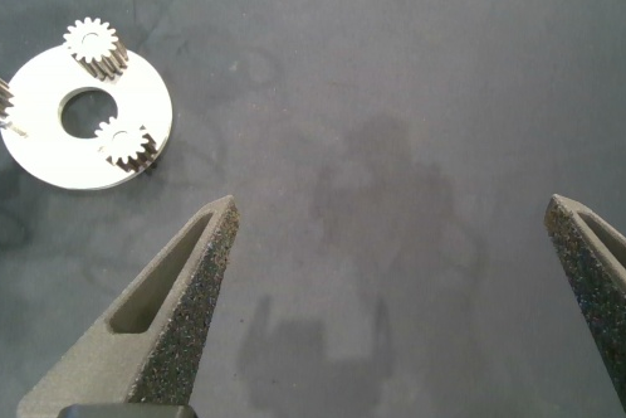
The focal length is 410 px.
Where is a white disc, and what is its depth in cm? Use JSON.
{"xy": [62, 158], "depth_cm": 34.9}
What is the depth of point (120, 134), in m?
0.338
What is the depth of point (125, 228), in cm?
35.0
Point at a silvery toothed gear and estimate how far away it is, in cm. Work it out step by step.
Pixel: (92, 44)
Edge pixels: (80, 64), (114, 30)
Span in the image = √((114 - 80)² + (64 - 30)²) = 48 px
Real span ≈ 4.0 cm
Depth = focal length · real span / span in the image = 410 · 4.0 / 48 = 34.2 cm
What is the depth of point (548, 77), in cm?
43.6
